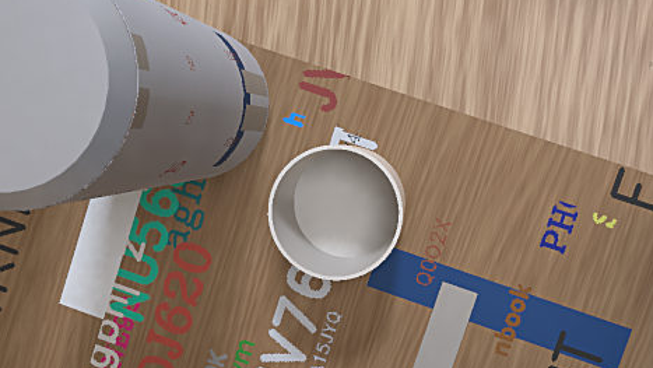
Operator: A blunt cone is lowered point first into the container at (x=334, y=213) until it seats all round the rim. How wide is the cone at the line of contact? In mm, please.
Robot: 39
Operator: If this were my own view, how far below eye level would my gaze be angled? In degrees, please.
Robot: 81
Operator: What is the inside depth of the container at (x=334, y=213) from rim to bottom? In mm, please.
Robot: 35
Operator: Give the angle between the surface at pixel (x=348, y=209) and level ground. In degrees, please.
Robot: 0
